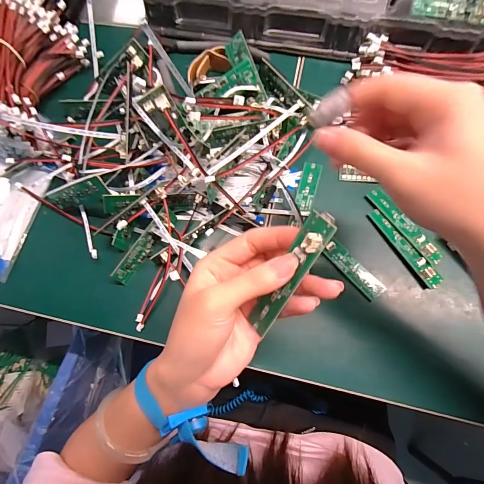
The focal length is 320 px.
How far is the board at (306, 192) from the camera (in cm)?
30.8
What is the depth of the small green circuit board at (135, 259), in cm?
30.1
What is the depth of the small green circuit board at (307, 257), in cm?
17.9
